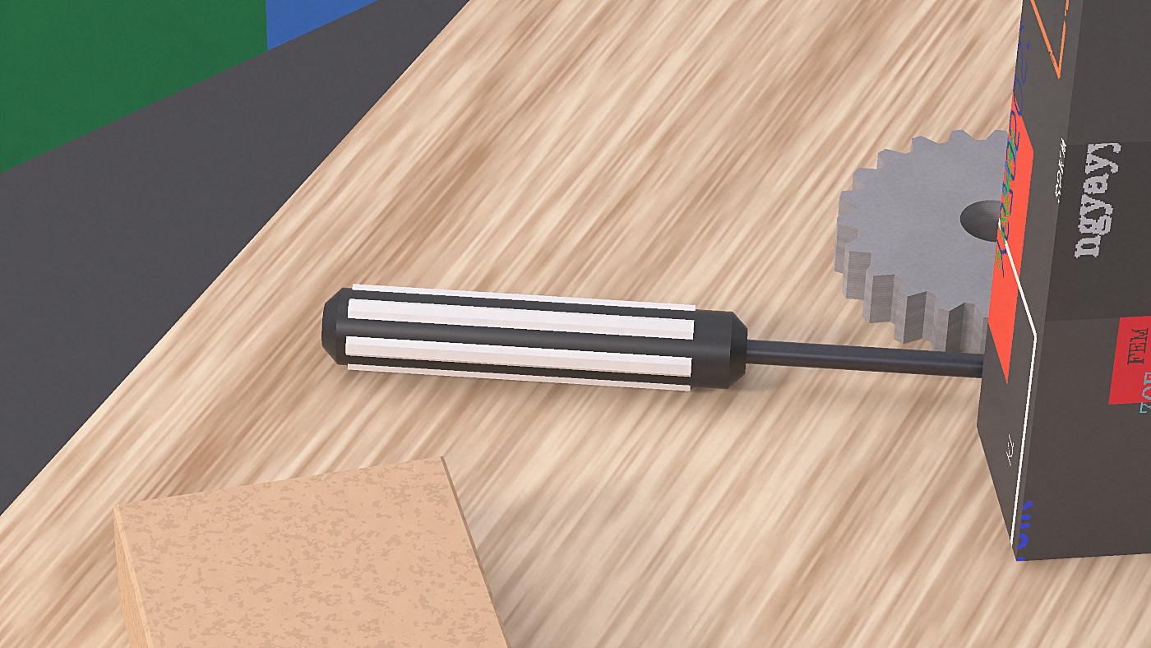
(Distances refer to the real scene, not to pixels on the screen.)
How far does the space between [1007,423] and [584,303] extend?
0.08 meters

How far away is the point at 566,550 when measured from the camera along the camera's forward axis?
706 millimetres

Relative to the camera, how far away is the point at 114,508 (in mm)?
677

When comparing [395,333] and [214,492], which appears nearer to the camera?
[214,492]

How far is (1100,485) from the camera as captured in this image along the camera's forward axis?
0.70 meters

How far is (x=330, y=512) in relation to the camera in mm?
677

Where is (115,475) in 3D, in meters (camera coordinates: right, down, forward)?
(-0.083, 0.027, 0.719)

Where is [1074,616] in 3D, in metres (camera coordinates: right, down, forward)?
(0.087, 0.051, 0.695)

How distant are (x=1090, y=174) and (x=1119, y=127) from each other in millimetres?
10

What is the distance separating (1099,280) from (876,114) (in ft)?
0.50

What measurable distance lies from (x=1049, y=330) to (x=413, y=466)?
0.11 metres

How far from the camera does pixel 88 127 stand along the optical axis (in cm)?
204.2

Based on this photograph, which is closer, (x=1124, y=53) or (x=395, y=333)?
(x=1124, y=53)

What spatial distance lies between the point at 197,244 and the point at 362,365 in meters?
0.05

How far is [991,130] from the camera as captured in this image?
81.0cm

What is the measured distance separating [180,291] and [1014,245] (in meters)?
0.17

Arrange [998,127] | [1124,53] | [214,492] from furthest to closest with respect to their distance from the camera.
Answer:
[998,127], [214,492], [1124,53]

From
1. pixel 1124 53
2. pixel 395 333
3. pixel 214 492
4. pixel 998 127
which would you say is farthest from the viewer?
pixel 998 127

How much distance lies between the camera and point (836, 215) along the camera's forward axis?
78.6 cm

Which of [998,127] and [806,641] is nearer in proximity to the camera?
[806,641]

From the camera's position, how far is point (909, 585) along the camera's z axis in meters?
0.70

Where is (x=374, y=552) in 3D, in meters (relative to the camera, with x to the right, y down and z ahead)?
(-0.034, 0.038, 0.669)

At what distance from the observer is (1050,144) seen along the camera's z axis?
0.66 meters
